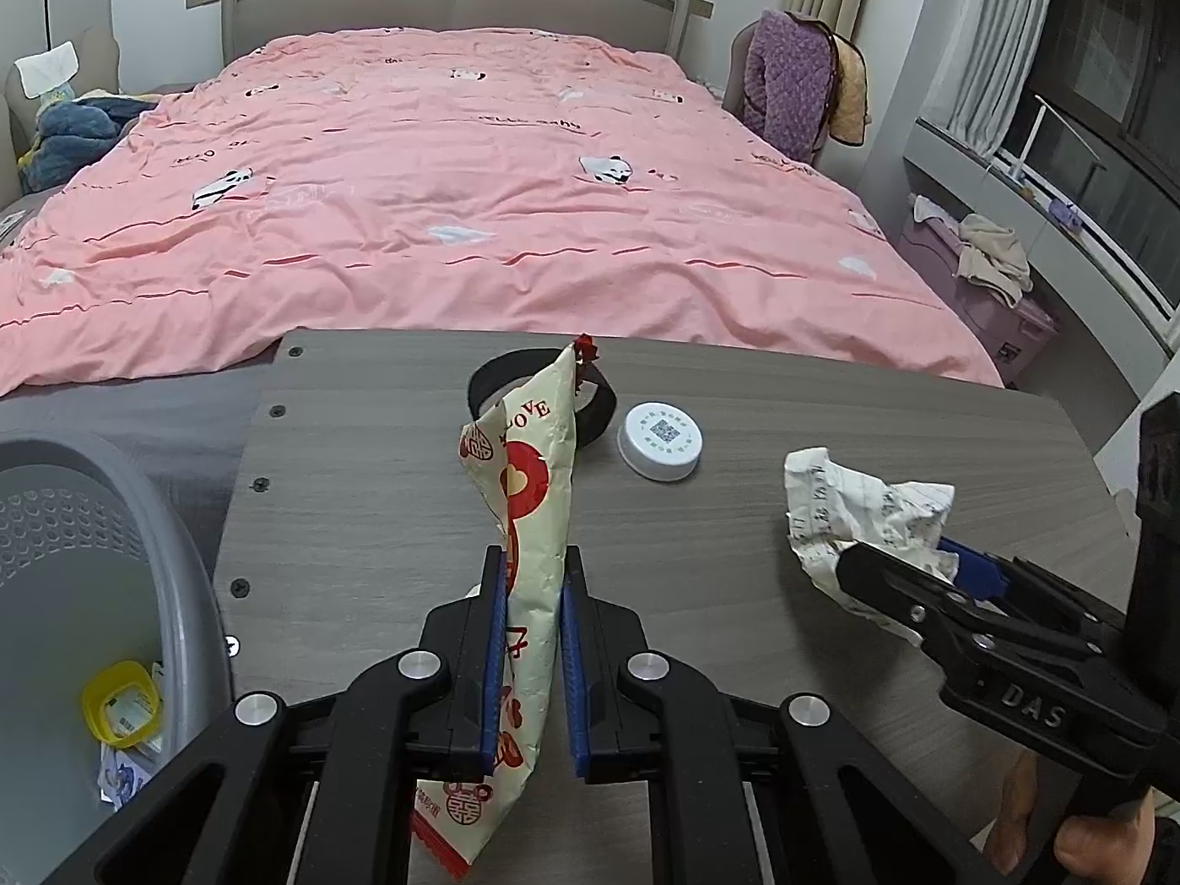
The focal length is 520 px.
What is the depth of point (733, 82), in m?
1.260
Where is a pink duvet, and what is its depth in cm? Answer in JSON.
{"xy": [416, 188], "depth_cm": 58.5}
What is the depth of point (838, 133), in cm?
118.8
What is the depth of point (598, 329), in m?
0.468
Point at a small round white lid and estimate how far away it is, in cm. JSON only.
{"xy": [660, 440], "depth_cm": 23.1}
